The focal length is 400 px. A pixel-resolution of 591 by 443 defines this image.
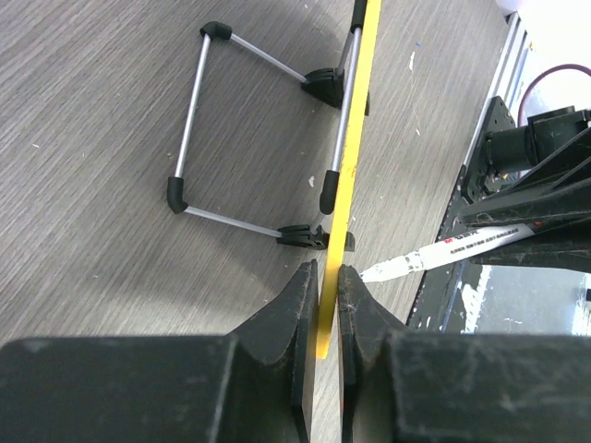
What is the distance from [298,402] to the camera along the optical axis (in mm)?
88

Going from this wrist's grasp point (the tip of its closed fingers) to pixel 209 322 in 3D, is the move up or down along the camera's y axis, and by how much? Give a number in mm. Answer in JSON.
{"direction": "down", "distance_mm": 57}

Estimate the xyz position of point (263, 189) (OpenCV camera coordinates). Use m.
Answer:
(-0.026, -0.027, 0.343)

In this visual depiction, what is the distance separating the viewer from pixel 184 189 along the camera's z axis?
0.302 meters

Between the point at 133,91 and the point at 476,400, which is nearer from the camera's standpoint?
the point at 476,400

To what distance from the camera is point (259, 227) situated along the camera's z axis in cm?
33.5

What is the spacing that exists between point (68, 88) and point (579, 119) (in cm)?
51.1

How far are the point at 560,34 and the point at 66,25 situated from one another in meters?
0.774

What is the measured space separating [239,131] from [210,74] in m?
0.049

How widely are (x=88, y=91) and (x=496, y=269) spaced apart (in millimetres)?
548

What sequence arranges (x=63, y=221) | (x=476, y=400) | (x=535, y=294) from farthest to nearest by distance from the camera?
(x=535, y=294) → (x=63, y=221) → (x=476, y=400)

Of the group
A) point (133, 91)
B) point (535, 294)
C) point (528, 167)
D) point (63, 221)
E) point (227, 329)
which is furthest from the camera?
point (535, 294)

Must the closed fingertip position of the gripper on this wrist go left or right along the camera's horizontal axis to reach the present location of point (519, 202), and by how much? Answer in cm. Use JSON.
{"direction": "right", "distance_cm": 8.1}

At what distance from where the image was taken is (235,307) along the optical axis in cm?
31.9

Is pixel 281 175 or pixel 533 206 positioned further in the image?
pixel 281 175

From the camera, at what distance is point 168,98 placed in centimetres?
30.1

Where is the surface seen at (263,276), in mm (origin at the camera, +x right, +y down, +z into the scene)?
(-26, 46, 337)

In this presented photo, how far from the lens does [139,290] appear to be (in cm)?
28.0

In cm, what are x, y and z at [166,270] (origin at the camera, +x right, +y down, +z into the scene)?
(-9.0, 3.5, 29.1)

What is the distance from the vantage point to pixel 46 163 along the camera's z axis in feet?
0.835

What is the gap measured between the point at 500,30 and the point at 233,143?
568 millimetres

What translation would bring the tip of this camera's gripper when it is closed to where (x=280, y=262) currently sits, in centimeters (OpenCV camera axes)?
(-2.3, 1.7, 19.9)

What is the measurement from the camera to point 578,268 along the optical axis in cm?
14.5

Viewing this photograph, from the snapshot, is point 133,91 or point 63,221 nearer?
point 63,221

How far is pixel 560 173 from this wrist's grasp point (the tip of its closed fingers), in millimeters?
119

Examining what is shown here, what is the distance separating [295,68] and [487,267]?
0.388 metres

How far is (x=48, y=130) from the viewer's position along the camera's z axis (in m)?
0.256
